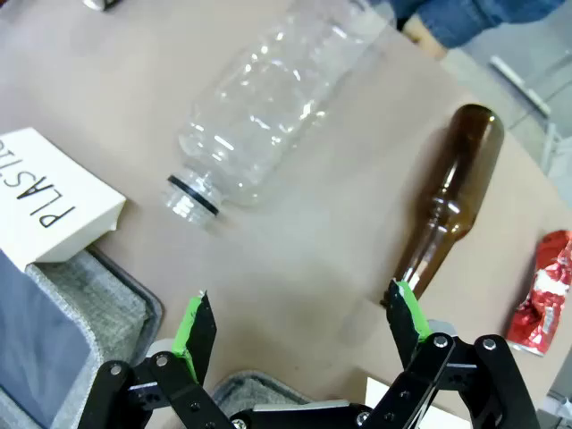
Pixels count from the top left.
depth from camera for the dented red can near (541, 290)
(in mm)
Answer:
256
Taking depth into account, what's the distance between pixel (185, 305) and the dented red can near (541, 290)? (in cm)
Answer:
33.8
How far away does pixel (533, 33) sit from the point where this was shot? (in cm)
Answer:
94.3
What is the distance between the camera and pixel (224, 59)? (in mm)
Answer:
268
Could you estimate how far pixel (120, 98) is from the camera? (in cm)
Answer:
25.1
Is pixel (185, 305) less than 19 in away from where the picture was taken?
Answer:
Yes.
